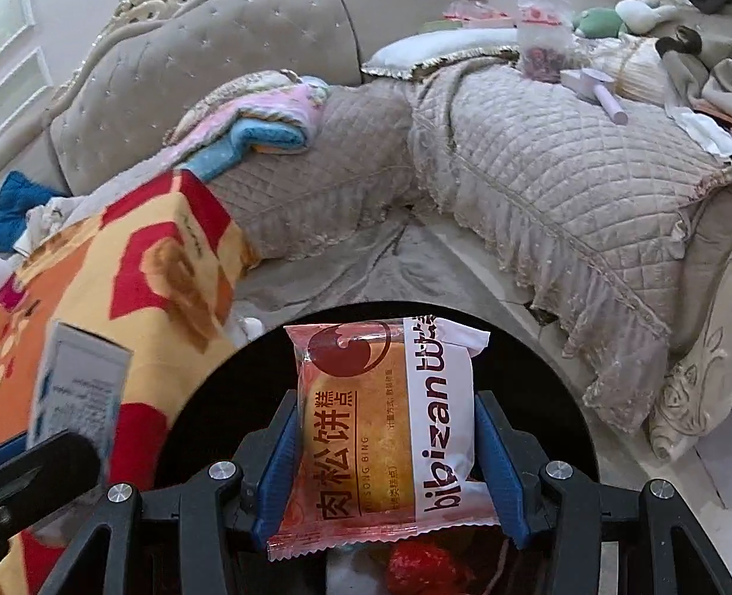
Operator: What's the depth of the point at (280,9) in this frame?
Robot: 1.133 meters.
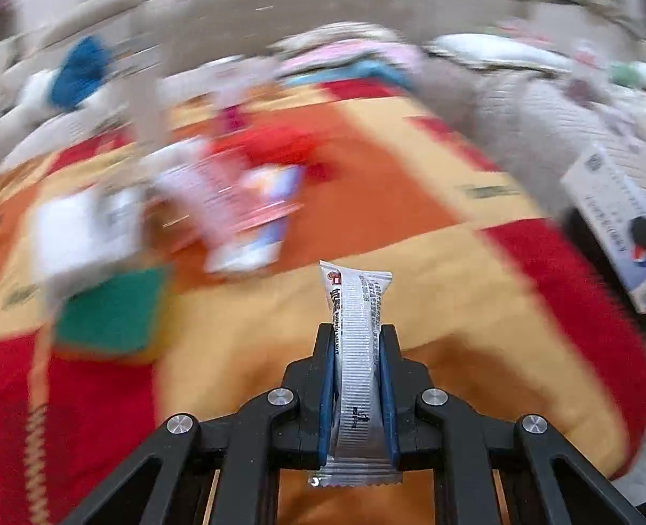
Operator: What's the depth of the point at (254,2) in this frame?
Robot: 1.140 meters.
